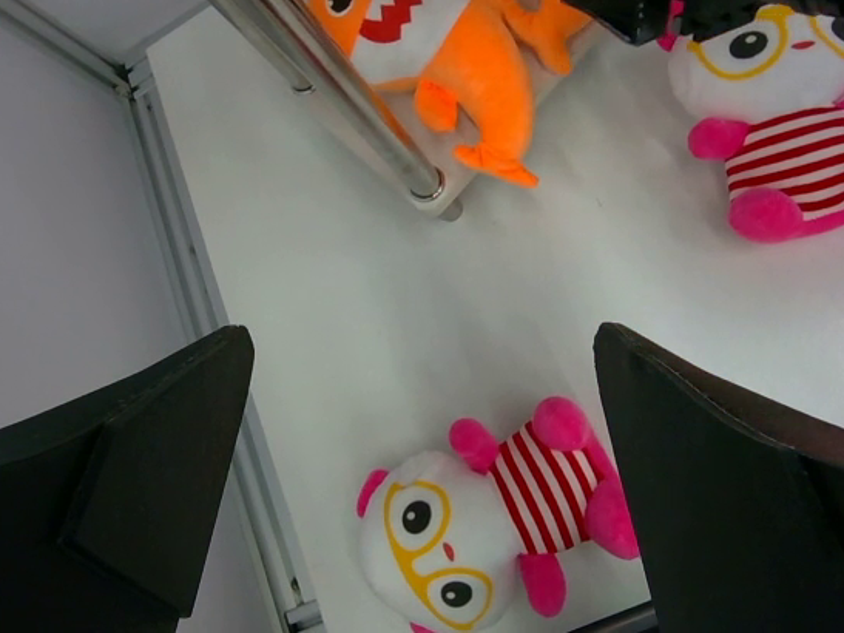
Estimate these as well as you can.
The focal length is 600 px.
1. If I wanted my jaws lined up with the fabric near (543, 485), how far would I slide sideways, in meters?
right 0.082 metres
2. What's the remaining forward stroke to the orange shark near (431, 37), in meters?
around 0.303 metres
3. Along the approach vector, what's the offset from the TCP to the fabric near (543, 485), in meters?
around 0.062 metres
4. The orange shark near (431, 37), left or right of the fingertips, and how much, in meters?
right 0.006 metres
